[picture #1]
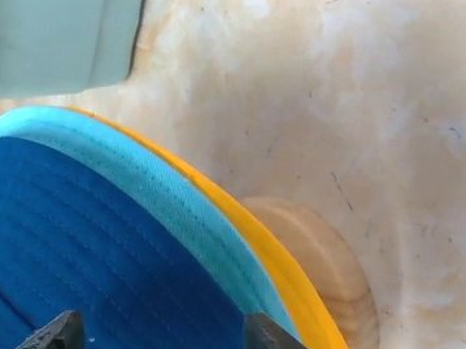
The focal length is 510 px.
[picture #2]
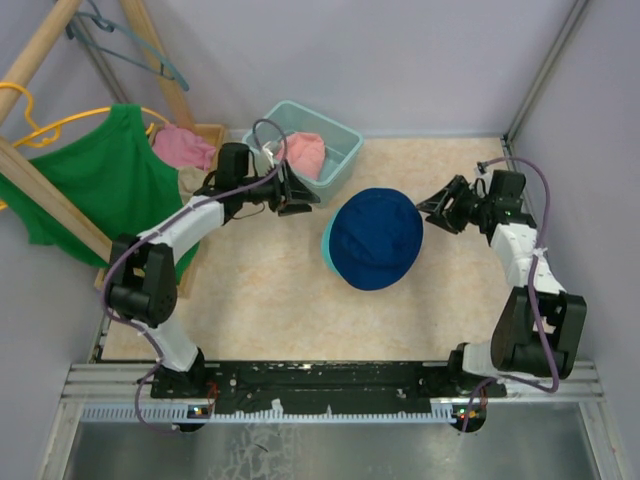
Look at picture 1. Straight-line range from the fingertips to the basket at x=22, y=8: 0.251 m.
